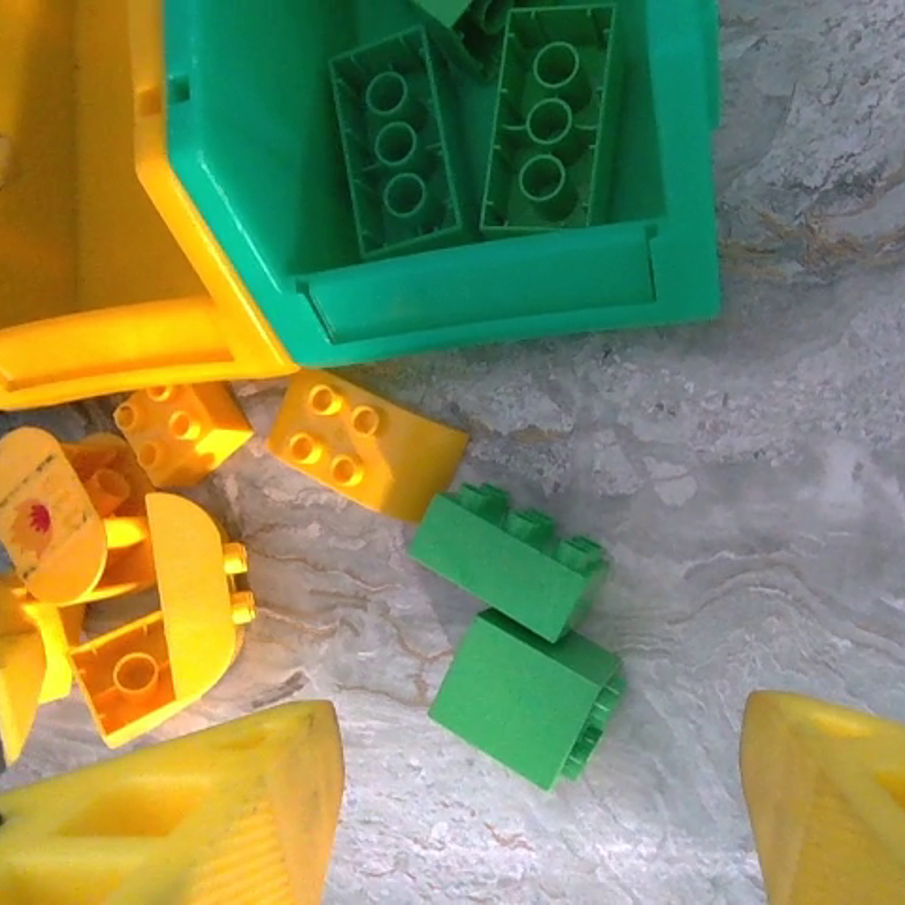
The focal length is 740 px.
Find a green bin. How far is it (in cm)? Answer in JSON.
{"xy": [496, 302], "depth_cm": 18.9}
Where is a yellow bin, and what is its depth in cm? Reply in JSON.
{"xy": [42, 349], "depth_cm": 22.6}
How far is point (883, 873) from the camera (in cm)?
5.9
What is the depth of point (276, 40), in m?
0.196
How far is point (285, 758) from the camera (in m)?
0.075
